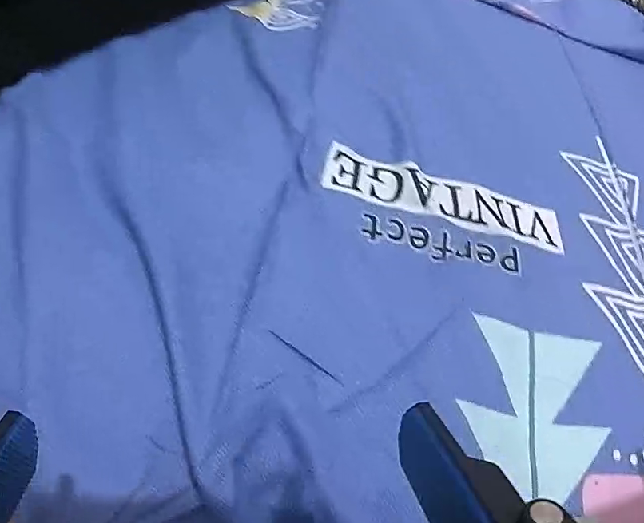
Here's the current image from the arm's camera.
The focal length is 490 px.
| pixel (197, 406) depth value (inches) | 8 |
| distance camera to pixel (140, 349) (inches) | 9 |
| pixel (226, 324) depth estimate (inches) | 9 |
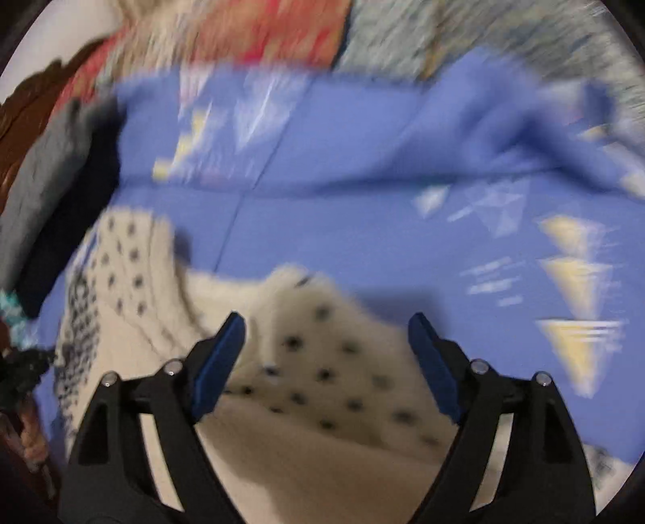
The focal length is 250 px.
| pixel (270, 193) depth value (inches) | 8 |
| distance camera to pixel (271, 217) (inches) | 8 |
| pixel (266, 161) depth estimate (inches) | 9 |
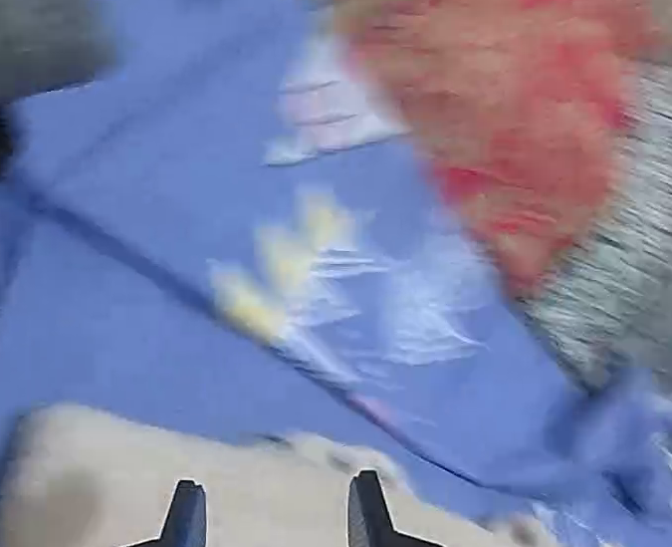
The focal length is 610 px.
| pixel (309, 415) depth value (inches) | 13 |
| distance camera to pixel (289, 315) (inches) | 14 |
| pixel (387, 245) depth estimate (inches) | 16 |
